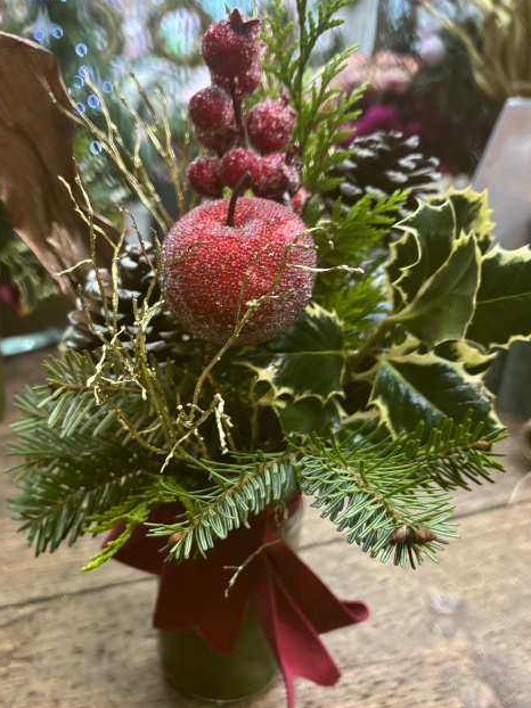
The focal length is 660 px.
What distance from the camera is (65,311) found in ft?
2.34

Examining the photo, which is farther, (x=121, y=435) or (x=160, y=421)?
(x=121, y=435)

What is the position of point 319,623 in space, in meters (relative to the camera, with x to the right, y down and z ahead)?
(0.03, 0.14, 0.34)

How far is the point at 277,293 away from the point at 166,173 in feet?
1.90

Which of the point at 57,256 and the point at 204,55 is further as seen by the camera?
the point at 57,256

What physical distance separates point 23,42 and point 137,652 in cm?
33

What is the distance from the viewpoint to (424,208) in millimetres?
298

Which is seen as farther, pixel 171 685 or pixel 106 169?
pixel 106 169

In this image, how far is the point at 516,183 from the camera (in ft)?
2.08

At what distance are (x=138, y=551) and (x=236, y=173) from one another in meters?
0.19

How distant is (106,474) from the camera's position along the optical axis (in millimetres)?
305

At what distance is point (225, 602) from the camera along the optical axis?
318mm

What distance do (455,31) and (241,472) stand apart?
69 cm

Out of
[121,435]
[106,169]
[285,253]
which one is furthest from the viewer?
[106,169]

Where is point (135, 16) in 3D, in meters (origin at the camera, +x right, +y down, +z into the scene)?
(-0.17, -0.44, 0.88)

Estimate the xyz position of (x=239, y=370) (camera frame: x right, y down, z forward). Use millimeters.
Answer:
(-12, 8, 297)

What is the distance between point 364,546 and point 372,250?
224mm

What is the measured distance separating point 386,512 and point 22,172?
0.68 feet

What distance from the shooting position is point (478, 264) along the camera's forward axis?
28cm

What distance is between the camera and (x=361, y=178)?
425mm

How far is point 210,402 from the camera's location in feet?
0.99

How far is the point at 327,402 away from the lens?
275 mm

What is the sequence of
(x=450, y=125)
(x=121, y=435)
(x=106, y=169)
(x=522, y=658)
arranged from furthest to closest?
(x=450, y=125), (x=106, y=169), (x=522, y=658), (x=121, y=435)
